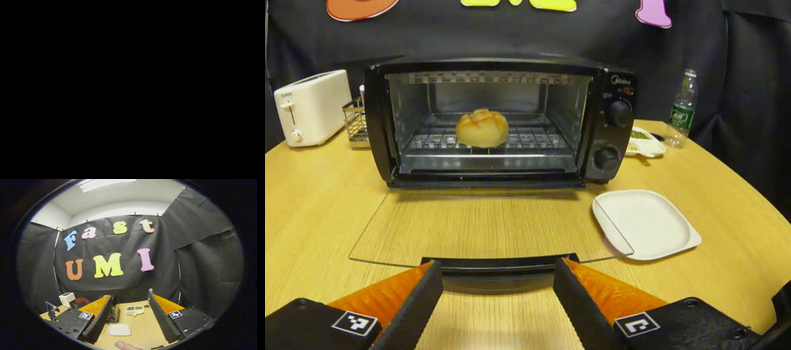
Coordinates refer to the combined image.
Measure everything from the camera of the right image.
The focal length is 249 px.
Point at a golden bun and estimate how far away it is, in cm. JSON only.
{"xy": [482, 128], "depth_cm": 32.0}
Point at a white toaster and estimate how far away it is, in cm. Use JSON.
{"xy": [311, 105], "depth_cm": 37.7}
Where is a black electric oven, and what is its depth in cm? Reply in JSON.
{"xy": [611, 107], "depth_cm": 26.4}
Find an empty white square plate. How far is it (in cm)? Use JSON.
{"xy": [647, 224], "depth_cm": 26.7}
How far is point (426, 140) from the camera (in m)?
0.36
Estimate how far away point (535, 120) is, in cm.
45.5
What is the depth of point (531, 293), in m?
0.19
